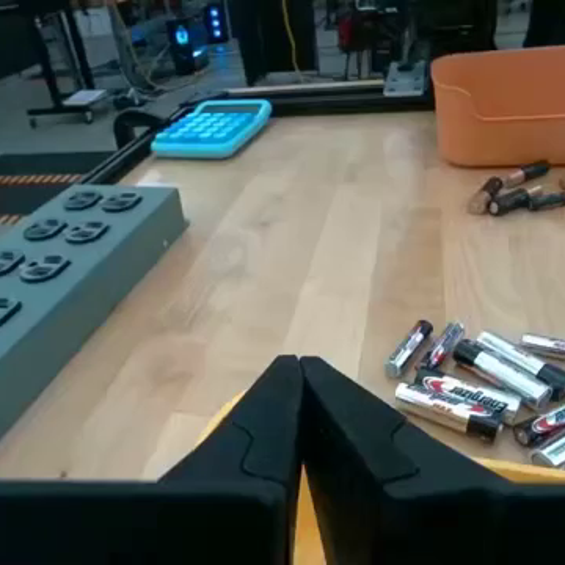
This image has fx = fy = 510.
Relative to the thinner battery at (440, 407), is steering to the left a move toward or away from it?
Away from
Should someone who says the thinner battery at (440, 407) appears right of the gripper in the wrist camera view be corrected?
No
